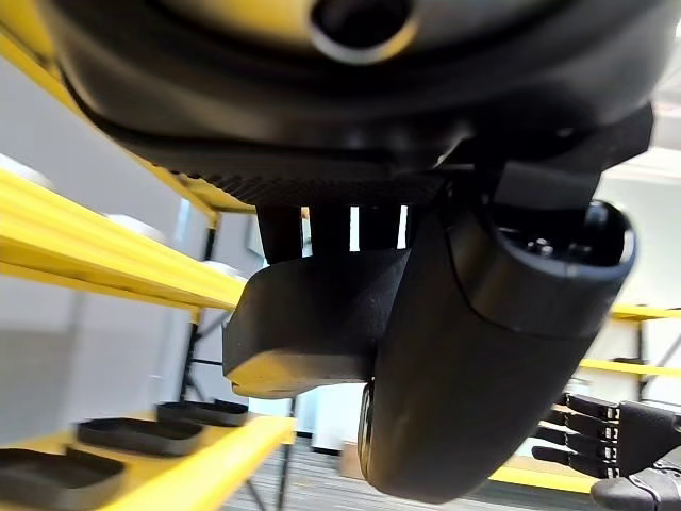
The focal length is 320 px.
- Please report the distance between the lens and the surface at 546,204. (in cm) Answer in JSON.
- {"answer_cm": 6.1}
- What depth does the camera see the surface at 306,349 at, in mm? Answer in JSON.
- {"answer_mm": 93}
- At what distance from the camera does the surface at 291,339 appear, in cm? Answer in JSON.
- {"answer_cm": 9.5}
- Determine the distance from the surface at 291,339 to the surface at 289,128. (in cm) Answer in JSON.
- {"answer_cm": 6.0}
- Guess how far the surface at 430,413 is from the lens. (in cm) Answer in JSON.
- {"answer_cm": 7.8}
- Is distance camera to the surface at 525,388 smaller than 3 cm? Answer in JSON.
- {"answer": false}
